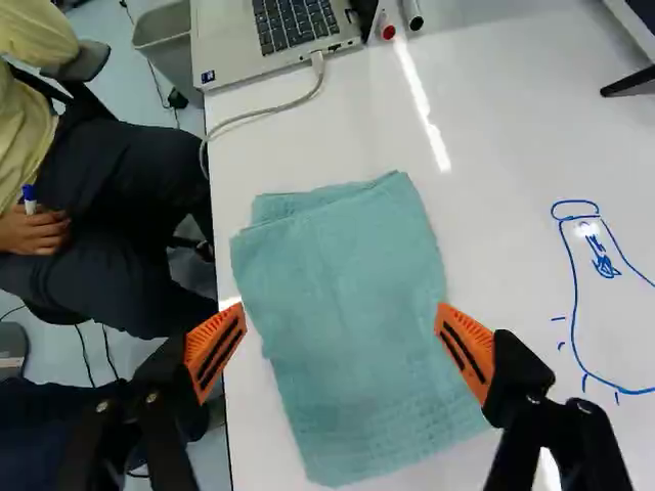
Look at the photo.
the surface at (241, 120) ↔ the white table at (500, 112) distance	300 millimeters
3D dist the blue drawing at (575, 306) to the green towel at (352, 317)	192 millimeters
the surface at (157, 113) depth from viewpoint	1400 millimeters
